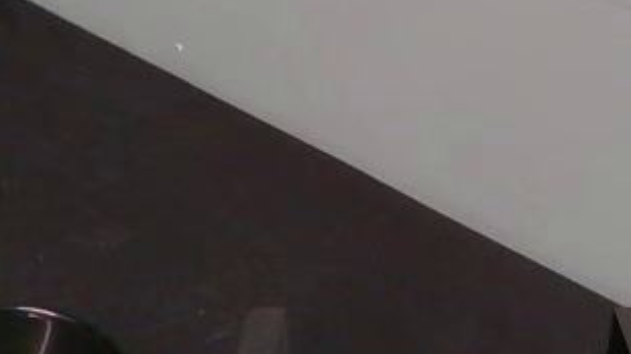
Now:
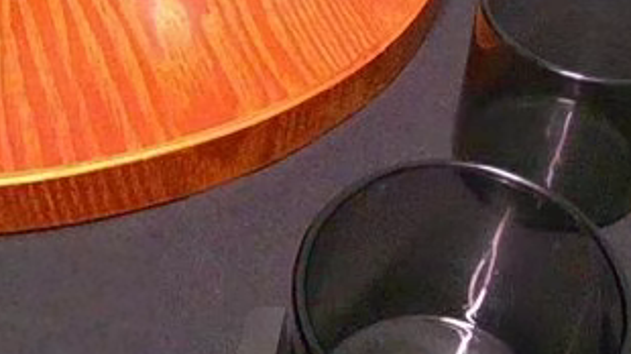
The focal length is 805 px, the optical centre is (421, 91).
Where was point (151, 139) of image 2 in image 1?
out of view
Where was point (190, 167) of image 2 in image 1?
out of view
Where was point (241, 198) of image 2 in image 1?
out of view
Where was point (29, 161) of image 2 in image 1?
out of view
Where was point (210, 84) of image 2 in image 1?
out of view
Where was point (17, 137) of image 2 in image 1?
out of view
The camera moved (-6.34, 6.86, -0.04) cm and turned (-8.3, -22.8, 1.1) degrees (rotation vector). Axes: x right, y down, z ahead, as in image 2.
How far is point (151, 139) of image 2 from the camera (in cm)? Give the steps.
Match in image 1: out of view, so can't triangulate
Estimated depth: about 24.3 cm
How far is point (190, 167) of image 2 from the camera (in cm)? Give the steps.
Match in image 1: out of view, so can't triangulate
Estimated depth: about 22.7 cm
